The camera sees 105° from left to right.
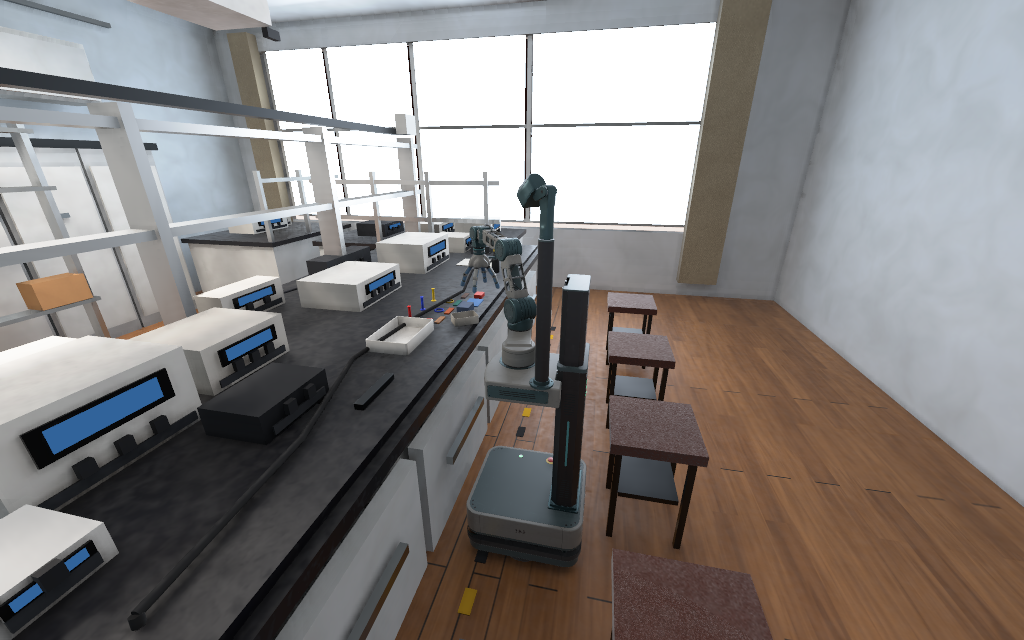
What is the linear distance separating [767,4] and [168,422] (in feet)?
18.47

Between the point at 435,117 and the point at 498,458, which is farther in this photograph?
the point at 435,117

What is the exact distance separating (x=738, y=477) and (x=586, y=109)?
424.1 centimetres

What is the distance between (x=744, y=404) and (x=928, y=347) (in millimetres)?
1215

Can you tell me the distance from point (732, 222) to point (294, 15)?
5910 mm

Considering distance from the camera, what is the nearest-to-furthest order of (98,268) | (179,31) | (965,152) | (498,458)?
1. (498,458)
2. (965,152)
3. (98,268)
4. (179,31)

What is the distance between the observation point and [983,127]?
241.0 cm

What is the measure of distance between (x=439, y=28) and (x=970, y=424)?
5.93 meters

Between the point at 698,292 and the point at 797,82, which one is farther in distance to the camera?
the point at 698,292

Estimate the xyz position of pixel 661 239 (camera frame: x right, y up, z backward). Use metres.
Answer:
(1.904, 1.025, -5.058)

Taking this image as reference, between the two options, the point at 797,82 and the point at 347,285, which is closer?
the point at 347,285

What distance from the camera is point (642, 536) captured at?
1.87 metres

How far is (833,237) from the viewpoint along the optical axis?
3864mm

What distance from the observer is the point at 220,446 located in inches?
46.68

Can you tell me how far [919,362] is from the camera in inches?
107.84

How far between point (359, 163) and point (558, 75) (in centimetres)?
291.6

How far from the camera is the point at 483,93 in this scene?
4.91 metres

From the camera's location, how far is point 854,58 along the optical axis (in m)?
3.76

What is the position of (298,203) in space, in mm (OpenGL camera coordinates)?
(-3229, 1762, -6007)

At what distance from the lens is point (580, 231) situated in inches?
206.20

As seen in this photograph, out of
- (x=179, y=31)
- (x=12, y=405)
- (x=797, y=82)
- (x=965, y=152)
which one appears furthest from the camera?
(x=179, y=31)

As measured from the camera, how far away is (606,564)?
1.74 m

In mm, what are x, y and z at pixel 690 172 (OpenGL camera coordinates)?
(2132, 1762, -4744)
